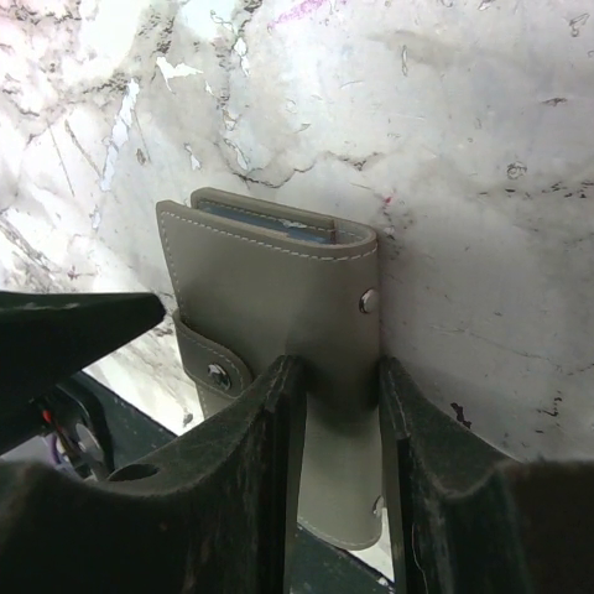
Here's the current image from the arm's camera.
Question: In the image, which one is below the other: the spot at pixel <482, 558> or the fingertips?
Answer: The spot at pixel <482, 558>

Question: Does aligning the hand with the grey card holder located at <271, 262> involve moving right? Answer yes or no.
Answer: No

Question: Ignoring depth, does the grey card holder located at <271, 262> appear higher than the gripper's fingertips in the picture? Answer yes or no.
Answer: Yes

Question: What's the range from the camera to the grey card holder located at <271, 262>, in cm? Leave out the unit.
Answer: 13.5

